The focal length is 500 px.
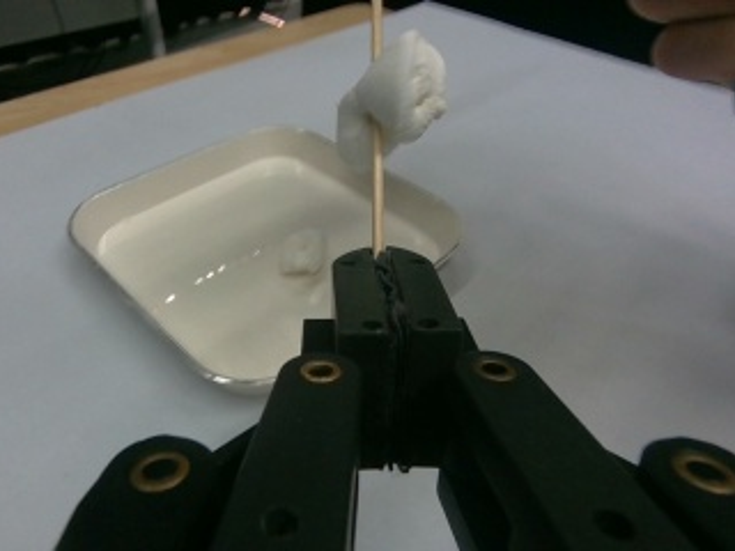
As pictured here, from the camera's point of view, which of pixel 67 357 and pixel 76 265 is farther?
pixel 76 265

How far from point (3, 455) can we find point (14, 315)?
0.069 meters

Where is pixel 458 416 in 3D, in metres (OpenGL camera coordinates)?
(0.013, -0.020, -0.073)

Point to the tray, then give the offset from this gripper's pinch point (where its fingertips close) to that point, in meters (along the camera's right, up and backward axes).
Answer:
[118, 212], offset (-0.130, 0.040, -0.136)

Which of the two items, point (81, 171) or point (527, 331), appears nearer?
point (527, 331)

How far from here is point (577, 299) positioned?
9.66 inches

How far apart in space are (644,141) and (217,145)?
0.972ft

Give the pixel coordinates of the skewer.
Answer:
(377, 136)

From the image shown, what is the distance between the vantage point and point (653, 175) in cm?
33.6

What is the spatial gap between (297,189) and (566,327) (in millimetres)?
160

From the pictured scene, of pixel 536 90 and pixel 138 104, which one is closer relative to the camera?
pixel 138 104

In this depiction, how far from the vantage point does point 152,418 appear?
179 millimetres

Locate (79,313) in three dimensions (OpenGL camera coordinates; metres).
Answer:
(-0.127, -0.017, -0.211)

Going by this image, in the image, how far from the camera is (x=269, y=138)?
0.998ft

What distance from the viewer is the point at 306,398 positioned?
0.067m

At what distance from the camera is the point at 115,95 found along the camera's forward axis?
0.404 meters

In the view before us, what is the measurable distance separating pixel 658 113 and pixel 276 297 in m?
0.347

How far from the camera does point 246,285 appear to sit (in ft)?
0.754

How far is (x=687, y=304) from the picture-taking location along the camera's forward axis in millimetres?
250
